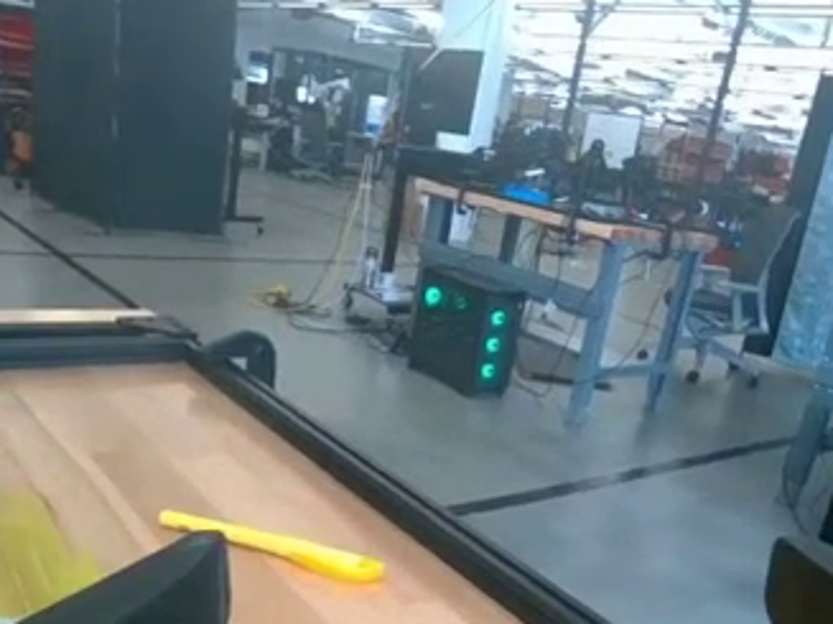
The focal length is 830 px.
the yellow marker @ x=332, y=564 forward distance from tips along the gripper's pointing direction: 32.1 cm
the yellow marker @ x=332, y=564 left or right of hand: left
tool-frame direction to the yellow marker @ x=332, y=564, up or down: down
